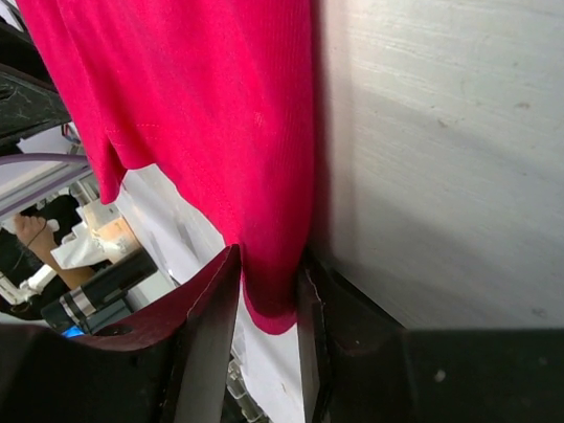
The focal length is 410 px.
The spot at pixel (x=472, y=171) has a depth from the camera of 2.6 in.
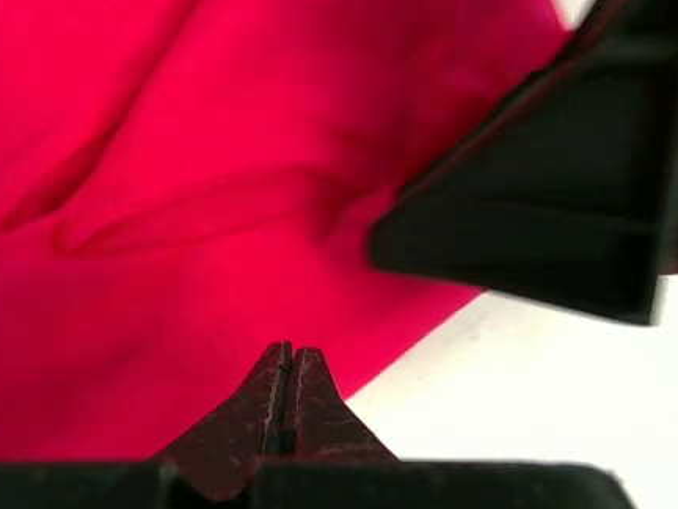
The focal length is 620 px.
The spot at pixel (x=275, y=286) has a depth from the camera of 7.8 in.
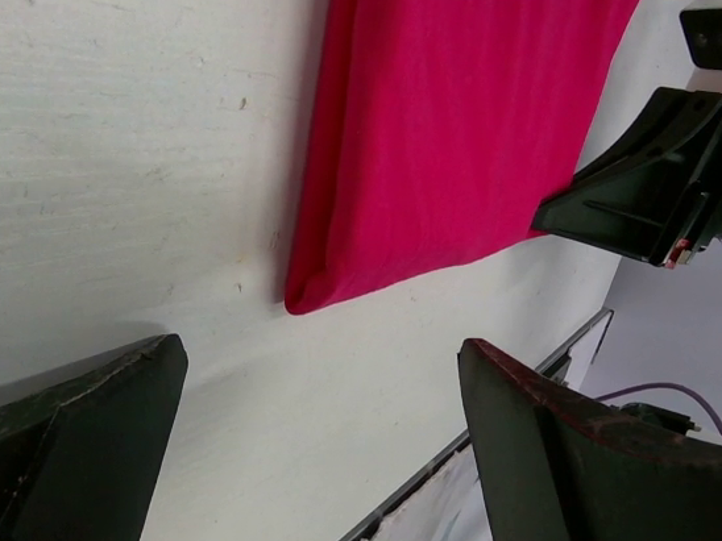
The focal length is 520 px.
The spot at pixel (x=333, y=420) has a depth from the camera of 9.6 in.
